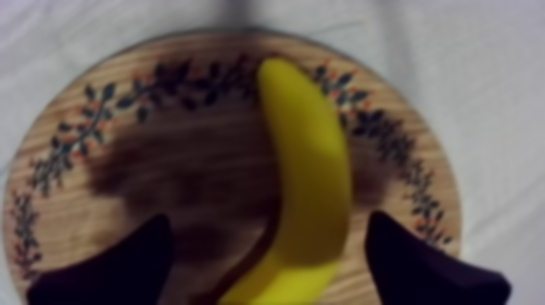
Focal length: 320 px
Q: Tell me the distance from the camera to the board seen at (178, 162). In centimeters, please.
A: 14.5
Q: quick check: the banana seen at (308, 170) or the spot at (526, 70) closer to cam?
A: banana seen at (308, 170)
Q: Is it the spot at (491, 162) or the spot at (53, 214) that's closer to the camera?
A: spot at (53, 214)
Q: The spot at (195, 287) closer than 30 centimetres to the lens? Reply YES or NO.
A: YES.
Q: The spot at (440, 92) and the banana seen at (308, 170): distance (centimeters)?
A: 9.5
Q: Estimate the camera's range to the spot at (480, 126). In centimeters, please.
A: 16.8
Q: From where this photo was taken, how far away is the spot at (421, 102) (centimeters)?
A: 15.7
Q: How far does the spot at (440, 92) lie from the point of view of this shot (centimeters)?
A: 15.7
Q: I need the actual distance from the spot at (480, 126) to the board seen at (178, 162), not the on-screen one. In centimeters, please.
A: 17.6
